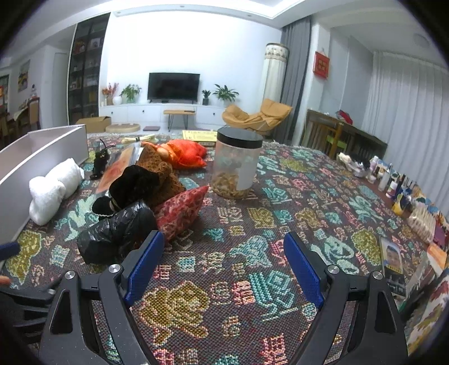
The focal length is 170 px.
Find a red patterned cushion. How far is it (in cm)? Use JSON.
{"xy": [175, 214], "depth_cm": 21.2}
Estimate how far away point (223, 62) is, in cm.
232.7
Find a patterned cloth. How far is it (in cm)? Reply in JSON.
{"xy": [223, 298], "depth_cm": 16.6}
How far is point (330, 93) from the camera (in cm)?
206.6
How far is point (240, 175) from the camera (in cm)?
31.5
